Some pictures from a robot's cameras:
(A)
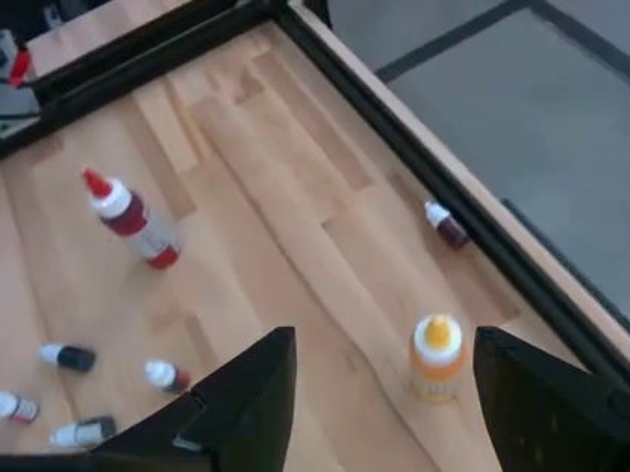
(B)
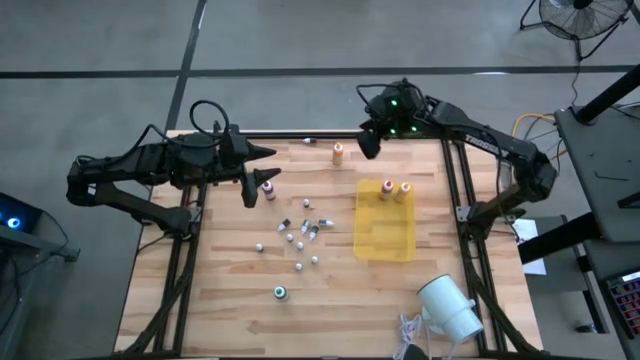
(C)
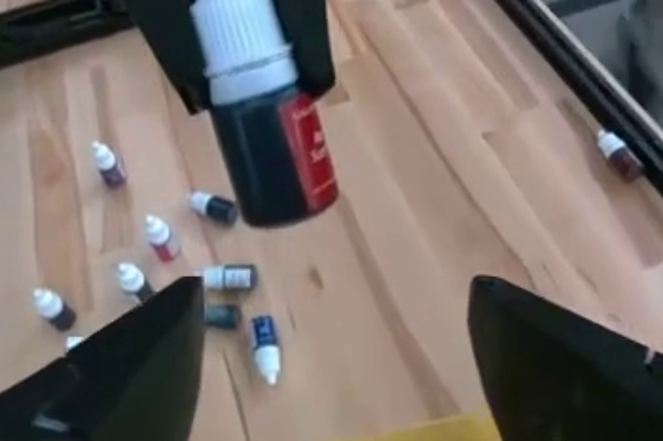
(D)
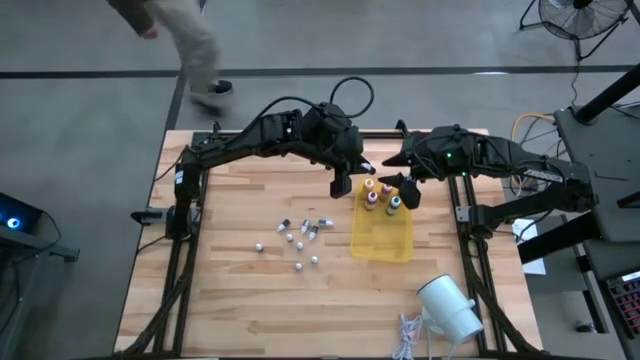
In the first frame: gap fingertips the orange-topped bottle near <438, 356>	17.5 centimetres
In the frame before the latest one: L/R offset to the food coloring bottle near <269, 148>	left: 1.4 centimetres
